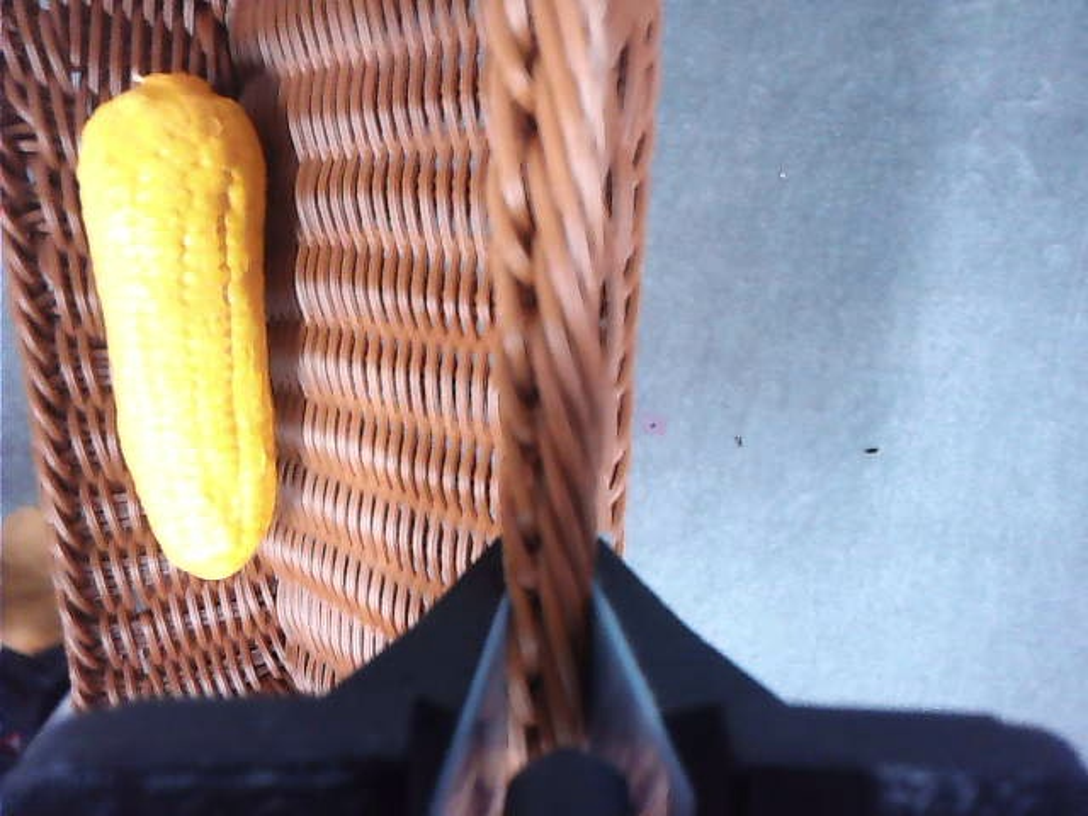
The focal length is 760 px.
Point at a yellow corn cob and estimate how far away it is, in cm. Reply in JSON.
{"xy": [172, 162], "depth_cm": 19.4}
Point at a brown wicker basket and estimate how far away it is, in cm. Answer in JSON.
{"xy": [429, 186], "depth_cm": 17.9}
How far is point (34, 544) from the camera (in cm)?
38.0
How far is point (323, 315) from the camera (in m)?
0.210
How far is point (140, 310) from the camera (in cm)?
19.9
